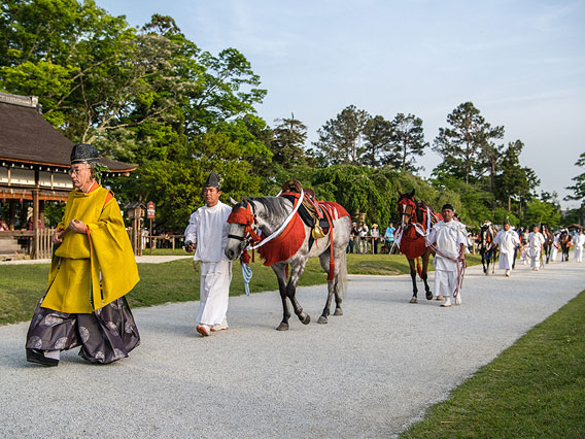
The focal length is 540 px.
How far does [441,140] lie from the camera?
74.2m

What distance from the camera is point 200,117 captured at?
123 feet

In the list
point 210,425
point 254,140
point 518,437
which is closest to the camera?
point 518,437

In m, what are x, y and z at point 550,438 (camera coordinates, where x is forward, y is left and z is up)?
(3.20, -1.55, -1.31)

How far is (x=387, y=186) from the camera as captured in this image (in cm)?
3473

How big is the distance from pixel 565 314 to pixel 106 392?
7799mm

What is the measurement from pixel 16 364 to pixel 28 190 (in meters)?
17.6

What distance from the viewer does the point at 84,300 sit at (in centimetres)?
549

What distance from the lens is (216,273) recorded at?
741 cm

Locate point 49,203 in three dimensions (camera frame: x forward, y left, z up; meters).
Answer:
(33.00, 14.73, 0.97)

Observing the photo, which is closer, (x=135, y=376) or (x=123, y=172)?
(x=135, y=376)

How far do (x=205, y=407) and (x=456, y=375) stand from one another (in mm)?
2581

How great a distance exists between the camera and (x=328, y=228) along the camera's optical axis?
890cm

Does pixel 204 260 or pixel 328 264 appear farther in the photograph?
pixel 328 264

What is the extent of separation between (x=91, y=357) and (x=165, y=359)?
2.56 feet

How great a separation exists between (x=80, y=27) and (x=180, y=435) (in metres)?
31.5

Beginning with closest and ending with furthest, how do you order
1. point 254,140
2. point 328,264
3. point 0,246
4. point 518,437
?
point 518,437 < point 328,264 < point 0,246 < point 254,140

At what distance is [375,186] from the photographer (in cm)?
3462

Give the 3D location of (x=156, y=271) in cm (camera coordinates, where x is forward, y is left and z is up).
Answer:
(1543, 389, -148)

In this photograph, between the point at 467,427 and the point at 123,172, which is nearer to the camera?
the point at 467,427

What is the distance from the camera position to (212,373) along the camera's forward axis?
5337 millimetres

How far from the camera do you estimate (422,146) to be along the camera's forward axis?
69260mm

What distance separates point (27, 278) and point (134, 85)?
69.7 ft
